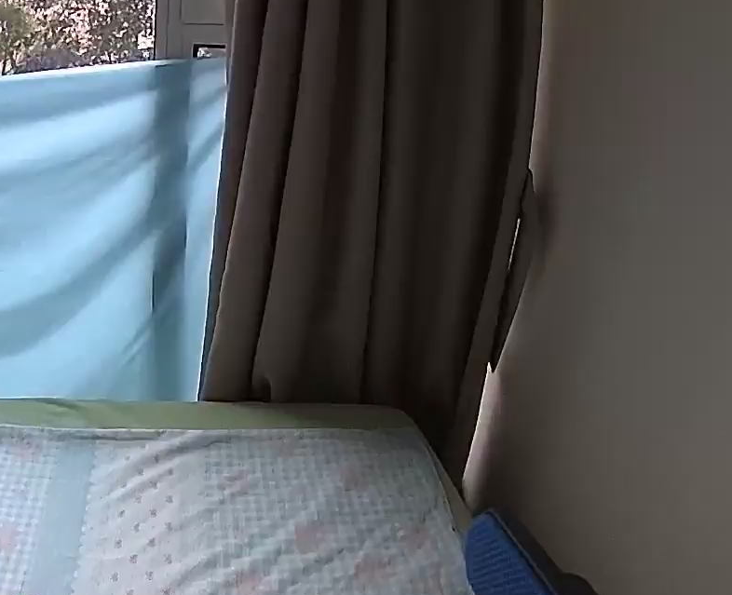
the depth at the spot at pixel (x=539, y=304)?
Approx. 101.8 centimetres
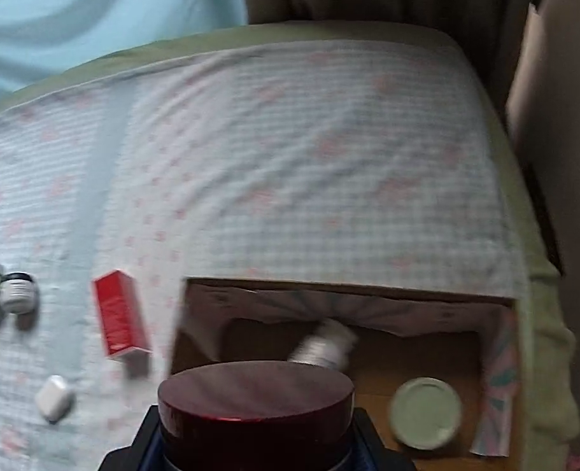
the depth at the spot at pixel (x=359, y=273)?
Approx. 44.2 centimetres
